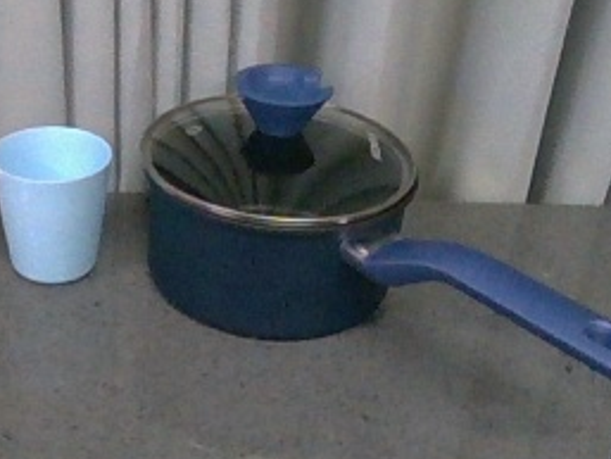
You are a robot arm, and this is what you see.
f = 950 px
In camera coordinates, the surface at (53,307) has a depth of 0.566 metres.
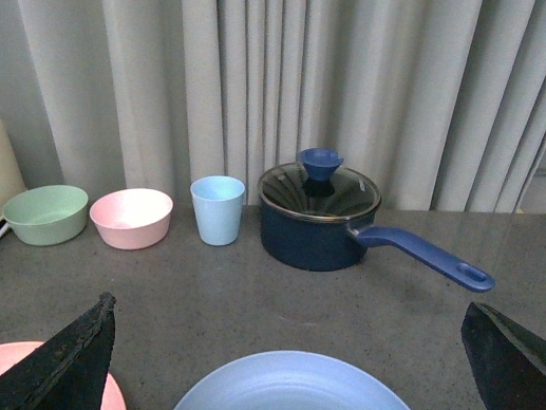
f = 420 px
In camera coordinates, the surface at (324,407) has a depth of 0.373 metres.
